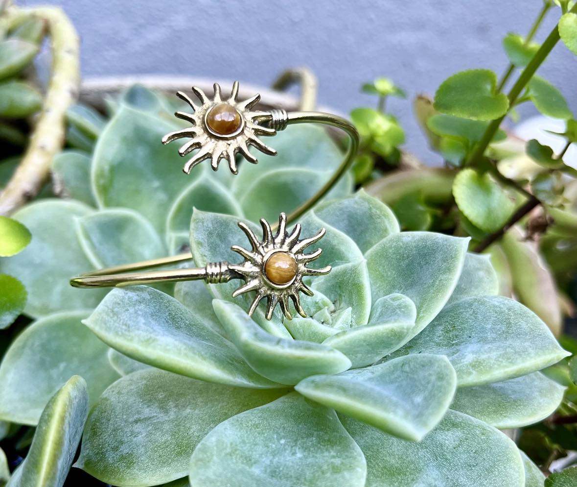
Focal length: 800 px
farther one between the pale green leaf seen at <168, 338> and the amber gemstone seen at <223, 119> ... The amber gemstone
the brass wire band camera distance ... 16.8 cm
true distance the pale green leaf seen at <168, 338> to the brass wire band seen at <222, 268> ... 2.3 cm
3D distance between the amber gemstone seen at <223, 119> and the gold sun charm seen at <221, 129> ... 0.2 cm
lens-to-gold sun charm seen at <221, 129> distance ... 17.9 cm
